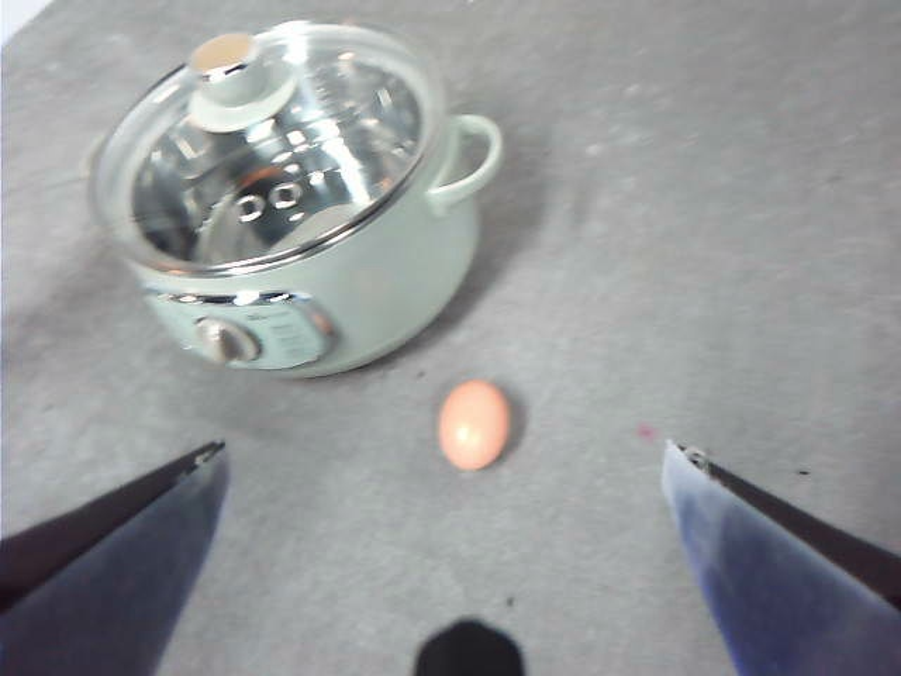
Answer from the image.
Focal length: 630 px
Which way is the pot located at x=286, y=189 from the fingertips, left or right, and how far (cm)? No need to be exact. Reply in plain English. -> It's 14 centimeters left.
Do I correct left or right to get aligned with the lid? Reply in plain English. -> I'm going with left.
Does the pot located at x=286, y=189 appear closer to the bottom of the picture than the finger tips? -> No.
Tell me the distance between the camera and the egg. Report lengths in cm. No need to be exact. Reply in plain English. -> Maybe 39 centimeters.
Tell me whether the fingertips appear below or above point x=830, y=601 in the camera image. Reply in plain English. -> The fingertips appear above point x=830, y=601 in the camera image.
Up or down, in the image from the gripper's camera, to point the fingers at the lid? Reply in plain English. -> The answer is up.
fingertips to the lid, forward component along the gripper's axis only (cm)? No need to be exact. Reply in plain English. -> 40 centimeters from the fingertips.
